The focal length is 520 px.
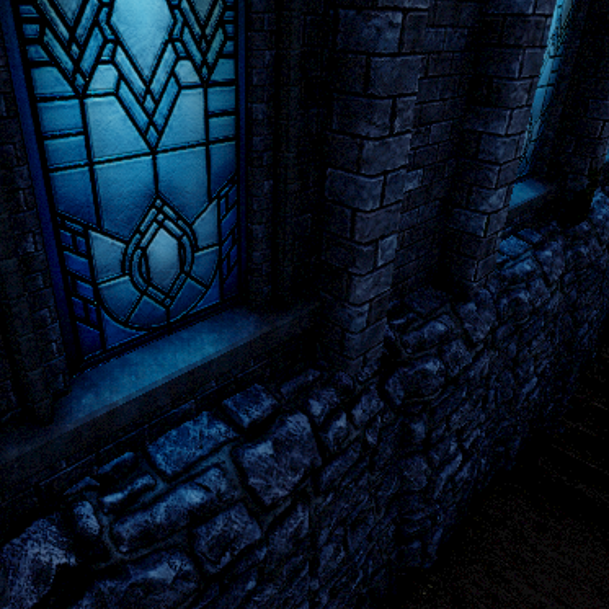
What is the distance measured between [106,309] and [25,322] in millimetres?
549

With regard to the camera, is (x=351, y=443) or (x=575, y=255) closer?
(x=351, y=443)

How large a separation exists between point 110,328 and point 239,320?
2.99 feet

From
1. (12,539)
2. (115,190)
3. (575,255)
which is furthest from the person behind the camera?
(575,255)

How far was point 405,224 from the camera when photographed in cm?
481

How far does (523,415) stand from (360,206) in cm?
511

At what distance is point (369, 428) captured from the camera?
4568 mm

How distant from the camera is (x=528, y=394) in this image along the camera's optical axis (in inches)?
284

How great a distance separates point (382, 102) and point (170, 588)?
3182 millimetres

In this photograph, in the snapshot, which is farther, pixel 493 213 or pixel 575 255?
pixel 575 255

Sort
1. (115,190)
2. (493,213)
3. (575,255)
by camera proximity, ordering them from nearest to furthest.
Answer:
(115,190), (493,213), (575,255)

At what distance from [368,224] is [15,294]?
7.25ft

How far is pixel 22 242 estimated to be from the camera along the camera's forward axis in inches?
91.0

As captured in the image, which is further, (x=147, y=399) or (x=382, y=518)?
(x=382, y=518)

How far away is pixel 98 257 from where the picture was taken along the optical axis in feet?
8.90

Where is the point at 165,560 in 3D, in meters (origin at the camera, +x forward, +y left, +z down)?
(3.12, 0.82, 1.51)

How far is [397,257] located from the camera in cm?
492

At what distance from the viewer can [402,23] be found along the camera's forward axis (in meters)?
3.04

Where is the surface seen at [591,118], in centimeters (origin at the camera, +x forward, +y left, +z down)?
(682, -371, -242)

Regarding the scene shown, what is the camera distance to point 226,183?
3163mm

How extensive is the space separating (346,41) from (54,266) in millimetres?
2168

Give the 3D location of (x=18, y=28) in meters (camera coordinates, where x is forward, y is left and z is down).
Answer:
(2.05, 1.17, -1.14)

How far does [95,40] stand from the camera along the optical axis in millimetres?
2287
